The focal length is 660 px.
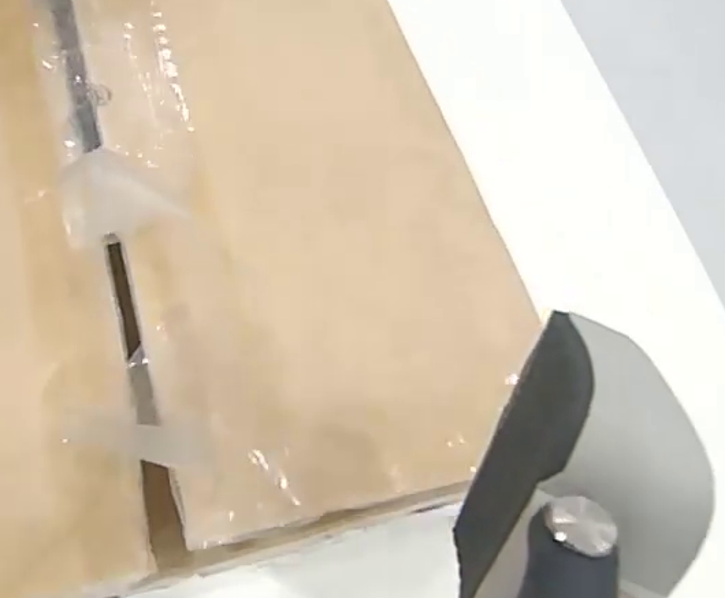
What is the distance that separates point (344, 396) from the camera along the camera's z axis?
0.639 ft

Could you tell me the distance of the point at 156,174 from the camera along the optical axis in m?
0.219

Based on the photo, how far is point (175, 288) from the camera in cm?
20.1

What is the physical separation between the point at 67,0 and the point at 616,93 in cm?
109.3

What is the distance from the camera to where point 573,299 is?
40.5cm

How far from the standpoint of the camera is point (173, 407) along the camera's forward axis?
0.185m

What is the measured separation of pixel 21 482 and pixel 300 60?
17.4 centimetres

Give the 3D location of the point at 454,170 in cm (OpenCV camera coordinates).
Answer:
(2.9, -4.0, 23.3)

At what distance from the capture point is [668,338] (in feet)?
1.294

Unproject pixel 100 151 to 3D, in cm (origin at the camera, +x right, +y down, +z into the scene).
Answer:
(-9.0, -4.7, 21.7)

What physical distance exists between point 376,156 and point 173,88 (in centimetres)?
8.0

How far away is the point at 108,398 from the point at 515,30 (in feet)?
1.337

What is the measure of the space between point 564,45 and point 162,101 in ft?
1.103

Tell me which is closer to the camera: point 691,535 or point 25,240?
point 691,535

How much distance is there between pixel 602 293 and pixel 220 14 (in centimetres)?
26.5

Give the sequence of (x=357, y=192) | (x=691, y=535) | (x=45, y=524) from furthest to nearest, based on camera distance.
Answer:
1. (x=357, y=192)
2. (x=45, y=524)
3. (x=691, y=535)

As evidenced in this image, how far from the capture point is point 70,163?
0.219 meters

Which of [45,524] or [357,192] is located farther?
[357,192]

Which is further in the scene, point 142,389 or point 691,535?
point 142,389

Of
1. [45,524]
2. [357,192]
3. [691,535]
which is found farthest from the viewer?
[357,192]

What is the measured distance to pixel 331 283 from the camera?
210 mm

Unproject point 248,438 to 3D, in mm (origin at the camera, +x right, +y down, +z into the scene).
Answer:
(-33, 42, 184)

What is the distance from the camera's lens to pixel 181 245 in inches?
8.19
